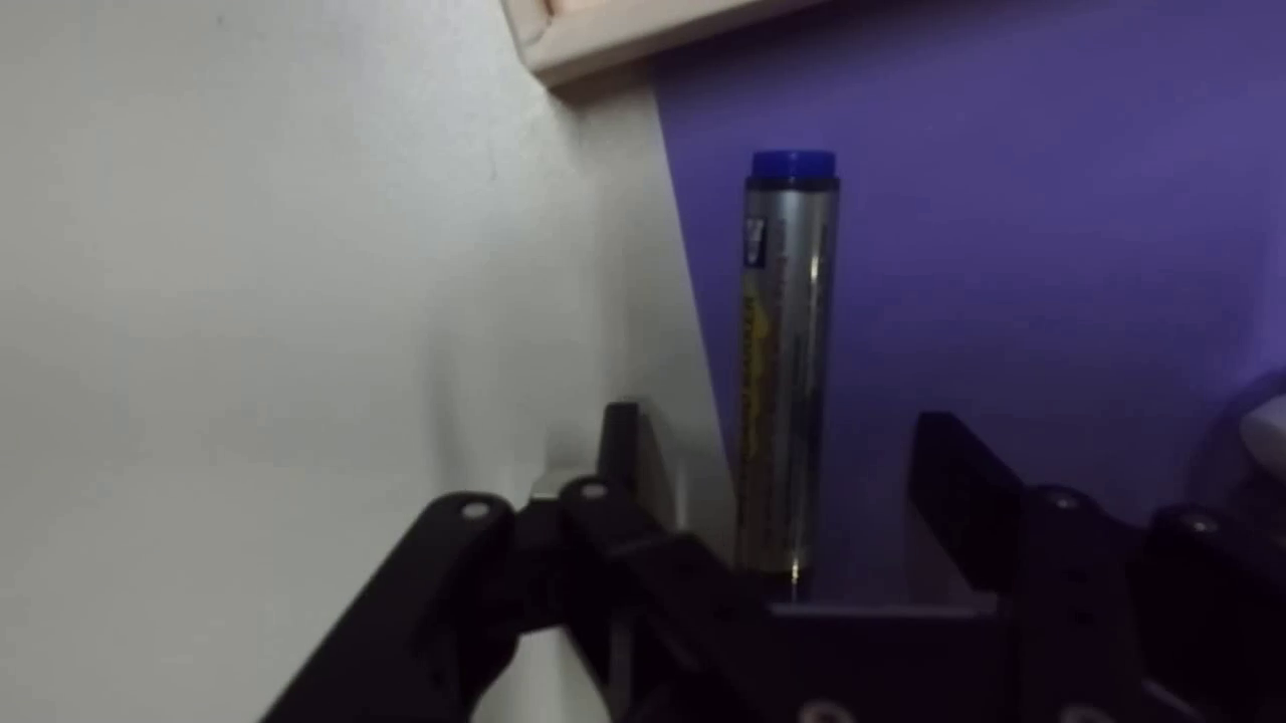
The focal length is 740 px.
### Can you measure the purple mat @ (1005, 221) to the marker @ (789, 382)?
roughly 6.2 centimeters

### Determine the length of the marker @ (789, 382).
8.9 centimeters.

### How wide do my fingers need to spread to hold the marker @ (789, 382)?
It measures about 1.7 centimeters.

